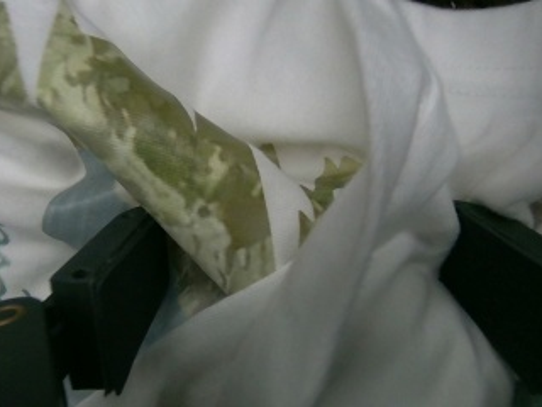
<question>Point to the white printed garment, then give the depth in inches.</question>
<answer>x=381, y=280, 3.3 inches</answer>
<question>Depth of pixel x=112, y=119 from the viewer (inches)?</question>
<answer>3.3</answer>
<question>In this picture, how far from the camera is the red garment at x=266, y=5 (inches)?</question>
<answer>not in view</answer>
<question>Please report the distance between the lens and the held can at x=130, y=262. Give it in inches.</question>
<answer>not in frame</answer>
